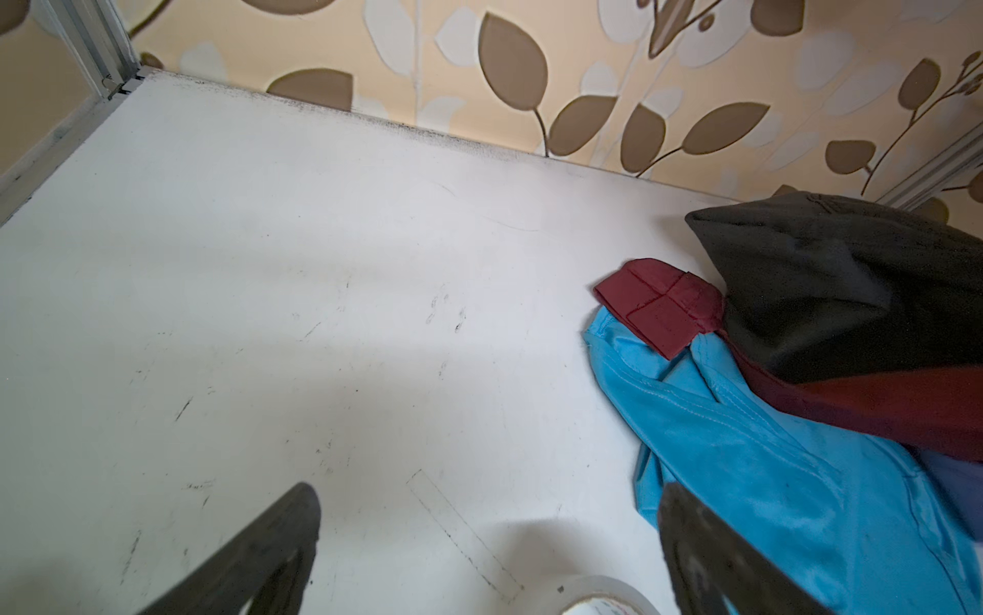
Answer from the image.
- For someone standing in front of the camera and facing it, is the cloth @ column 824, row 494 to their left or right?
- Left
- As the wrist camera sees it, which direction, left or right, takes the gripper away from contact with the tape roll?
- Left
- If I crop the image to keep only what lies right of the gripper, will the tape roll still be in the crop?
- Yes
